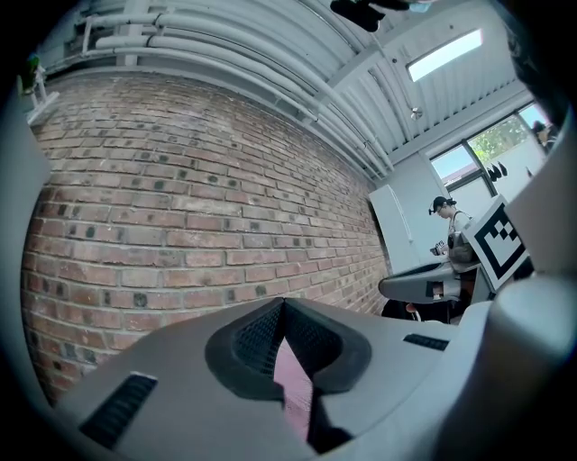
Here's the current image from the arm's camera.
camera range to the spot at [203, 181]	44 cm.
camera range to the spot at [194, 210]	39 cm.
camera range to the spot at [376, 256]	118 cm.
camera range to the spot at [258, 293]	43 cm.
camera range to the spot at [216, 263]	39 cm.
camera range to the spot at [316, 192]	86 cm.
